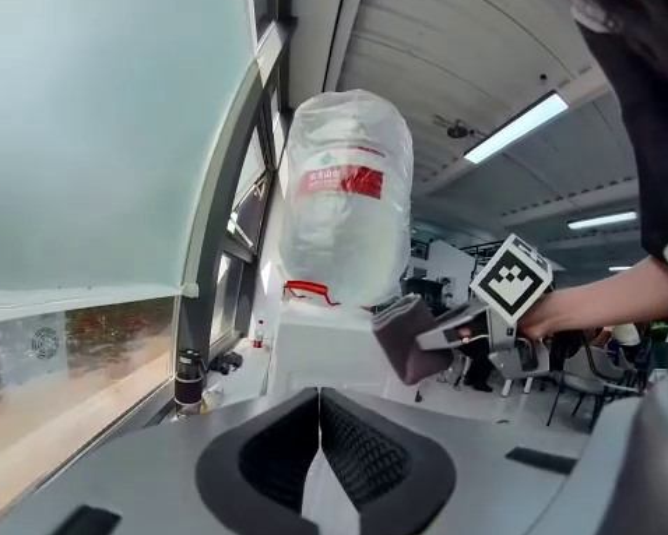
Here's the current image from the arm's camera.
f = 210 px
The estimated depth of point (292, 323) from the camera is 30 centimeters.
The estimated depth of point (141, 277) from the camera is 47 centimeters.
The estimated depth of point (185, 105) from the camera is 50 centimeters.
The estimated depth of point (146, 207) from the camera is 46 centimeters.
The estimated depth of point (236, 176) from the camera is 81 centimeters.
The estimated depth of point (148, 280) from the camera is 51 centimeters.
